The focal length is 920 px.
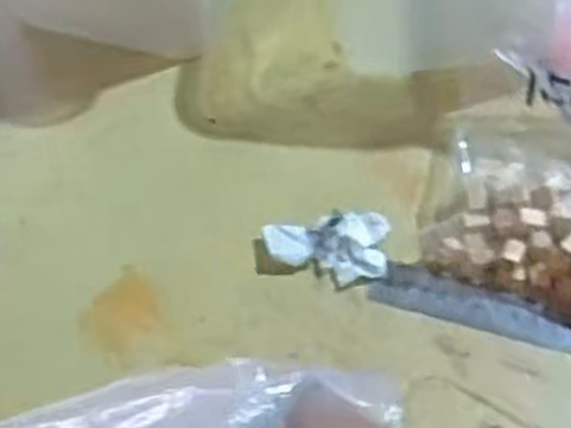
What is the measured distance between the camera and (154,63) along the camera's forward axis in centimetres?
62.4

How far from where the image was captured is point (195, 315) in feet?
1.646

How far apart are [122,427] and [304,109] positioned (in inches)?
13.82

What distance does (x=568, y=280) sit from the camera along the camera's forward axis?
0.502 metres

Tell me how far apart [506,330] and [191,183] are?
20.6cm

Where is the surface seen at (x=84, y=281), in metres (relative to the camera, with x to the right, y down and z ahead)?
(-0.113, 0.038, 0.517)

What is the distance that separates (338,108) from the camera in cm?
60.5

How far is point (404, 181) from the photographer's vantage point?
56.0 centimetres

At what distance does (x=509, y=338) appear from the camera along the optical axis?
49.3cm

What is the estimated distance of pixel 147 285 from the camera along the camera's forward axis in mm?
516

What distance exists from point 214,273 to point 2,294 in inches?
4.62

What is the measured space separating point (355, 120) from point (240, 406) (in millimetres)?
333

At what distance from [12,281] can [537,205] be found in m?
0.297

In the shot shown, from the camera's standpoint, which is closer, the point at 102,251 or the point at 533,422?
the point at 533,422

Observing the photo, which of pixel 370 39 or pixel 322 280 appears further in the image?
pixel 370 39

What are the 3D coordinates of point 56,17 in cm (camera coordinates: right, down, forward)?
(-15.9, -13.7, 63.9)

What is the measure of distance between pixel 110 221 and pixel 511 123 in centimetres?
24.7

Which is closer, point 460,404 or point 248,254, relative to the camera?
point 460,404

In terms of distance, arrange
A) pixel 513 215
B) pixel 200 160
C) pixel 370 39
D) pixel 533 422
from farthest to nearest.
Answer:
pixel 370 39 → pixel 200 160 → pixel 513 215 → pixel 533 422

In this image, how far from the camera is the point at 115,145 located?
1.904 feet

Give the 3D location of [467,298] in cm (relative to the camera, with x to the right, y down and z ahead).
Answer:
(10.1, 4.7, 51.0)

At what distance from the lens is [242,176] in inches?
22.32

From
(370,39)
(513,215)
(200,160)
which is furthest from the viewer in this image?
(370,39)
